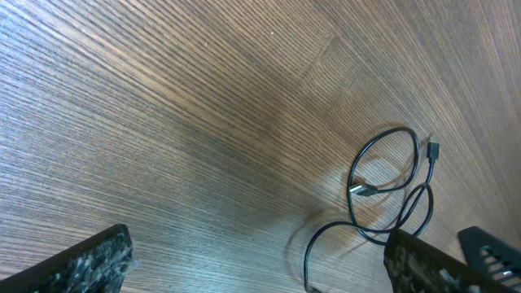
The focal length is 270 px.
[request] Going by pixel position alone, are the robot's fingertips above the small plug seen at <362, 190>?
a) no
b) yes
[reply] a
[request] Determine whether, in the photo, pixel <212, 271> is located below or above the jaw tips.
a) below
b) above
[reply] a
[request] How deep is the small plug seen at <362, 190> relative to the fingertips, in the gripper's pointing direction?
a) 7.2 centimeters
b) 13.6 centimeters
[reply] b
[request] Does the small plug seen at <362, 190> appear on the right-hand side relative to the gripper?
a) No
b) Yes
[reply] b
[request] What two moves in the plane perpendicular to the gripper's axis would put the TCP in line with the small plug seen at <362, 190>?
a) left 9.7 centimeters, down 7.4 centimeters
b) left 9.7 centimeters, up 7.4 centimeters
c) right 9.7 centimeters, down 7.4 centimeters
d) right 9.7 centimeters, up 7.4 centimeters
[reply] c
